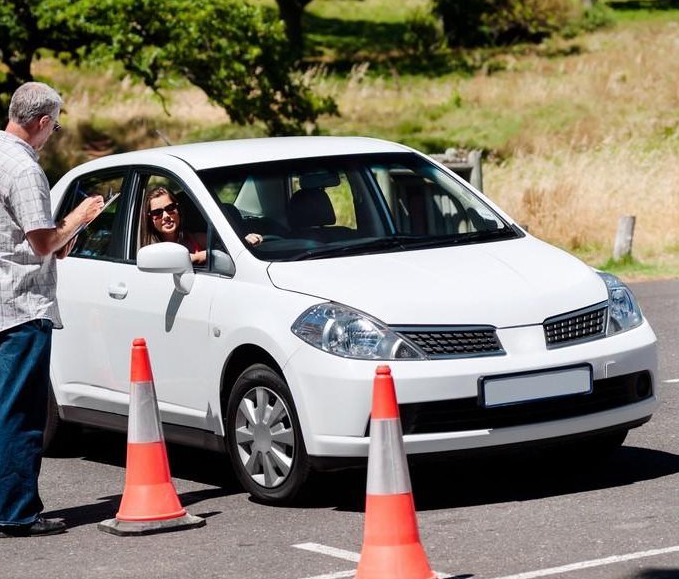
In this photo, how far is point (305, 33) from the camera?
64057 mm

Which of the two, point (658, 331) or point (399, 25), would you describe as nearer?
point (658, 331)

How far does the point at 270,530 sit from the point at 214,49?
22.1 metres

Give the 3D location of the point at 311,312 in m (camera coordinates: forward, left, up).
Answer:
(7.34, 0.13, -0.10)

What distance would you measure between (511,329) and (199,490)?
1.98 metres

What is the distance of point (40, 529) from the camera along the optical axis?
288 inches

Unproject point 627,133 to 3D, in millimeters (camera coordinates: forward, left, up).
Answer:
(35386, -6311, 3418)

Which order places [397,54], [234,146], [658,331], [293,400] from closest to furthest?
[293,400], [234,146], [658,331], [397,54]

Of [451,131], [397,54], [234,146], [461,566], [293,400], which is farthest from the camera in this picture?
[397,54]

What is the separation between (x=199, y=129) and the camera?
39.8 meters

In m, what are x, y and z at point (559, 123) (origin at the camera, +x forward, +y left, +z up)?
(38.57, -5.25, 3.96)

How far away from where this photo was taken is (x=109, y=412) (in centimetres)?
878

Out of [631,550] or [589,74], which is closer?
[631,550]

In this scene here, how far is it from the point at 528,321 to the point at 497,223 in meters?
1.44

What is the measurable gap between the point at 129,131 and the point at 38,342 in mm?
31922

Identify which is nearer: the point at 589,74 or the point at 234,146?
the point at 234,146

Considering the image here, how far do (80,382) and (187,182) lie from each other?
4.46ft

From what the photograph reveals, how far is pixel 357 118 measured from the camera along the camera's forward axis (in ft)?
143

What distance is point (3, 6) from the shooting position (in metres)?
28.1

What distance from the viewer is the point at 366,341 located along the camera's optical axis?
717 cm

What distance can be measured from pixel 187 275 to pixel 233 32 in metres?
20.8

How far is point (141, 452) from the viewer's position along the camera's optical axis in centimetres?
722

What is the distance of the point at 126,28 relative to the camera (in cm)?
2764
